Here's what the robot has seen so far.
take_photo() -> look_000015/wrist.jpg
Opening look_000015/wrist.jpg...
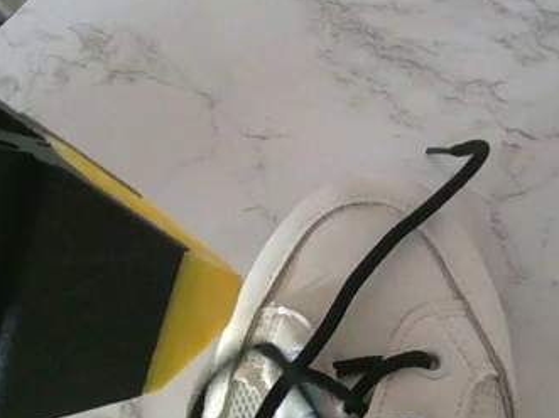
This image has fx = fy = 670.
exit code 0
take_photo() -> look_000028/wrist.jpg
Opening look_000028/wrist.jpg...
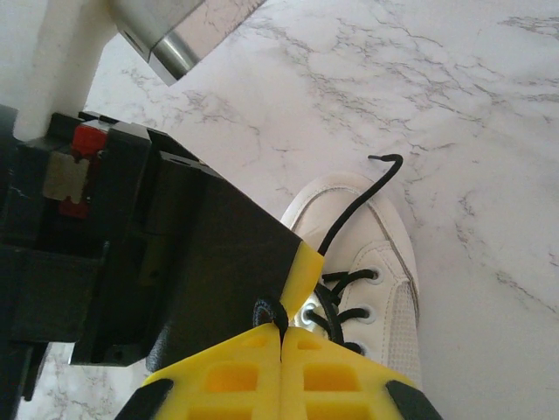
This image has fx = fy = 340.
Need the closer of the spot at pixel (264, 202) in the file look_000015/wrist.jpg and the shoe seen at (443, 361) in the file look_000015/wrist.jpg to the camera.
The shoe seen at (443, 361) in the file look_000015/wrist.jpg
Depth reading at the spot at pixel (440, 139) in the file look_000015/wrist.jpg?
0.27 m
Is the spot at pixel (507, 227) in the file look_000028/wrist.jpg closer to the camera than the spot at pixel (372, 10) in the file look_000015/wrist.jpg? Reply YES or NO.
YES
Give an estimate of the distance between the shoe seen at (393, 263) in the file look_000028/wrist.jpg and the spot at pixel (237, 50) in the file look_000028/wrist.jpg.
0.33 m
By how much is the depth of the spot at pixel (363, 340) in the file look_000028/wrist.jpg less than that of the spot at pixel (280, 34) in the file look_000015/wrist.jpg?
0.20 m
